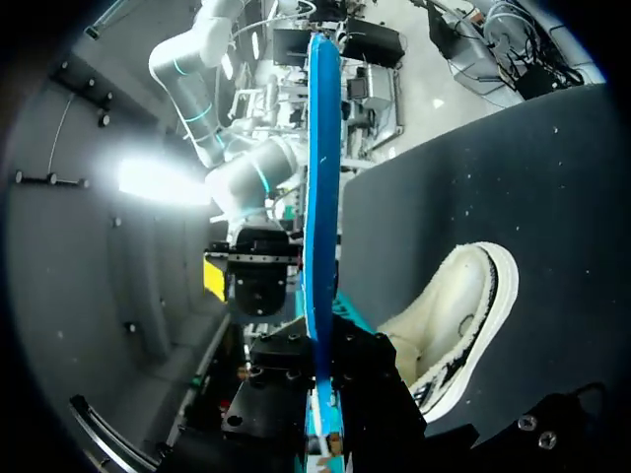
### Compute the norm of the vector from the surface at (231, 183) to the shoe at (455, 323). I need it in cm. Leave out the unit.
39.2

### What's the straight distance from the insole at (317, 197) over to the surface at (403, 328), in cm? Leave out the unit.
19.2

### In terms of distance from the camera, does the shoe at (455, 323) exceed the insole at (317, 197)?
yes

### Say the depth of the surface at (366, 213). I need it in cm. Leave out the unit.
52.0

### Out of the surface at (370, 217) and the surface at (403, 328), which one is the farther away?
surface at (370, 217)

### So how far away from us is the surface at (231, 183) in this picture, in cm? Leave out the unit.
33.2

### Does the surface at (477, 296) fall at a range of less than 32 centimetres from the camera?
yes

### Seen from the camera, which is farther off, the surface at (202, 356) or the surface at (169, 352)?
surface at (202, 356)

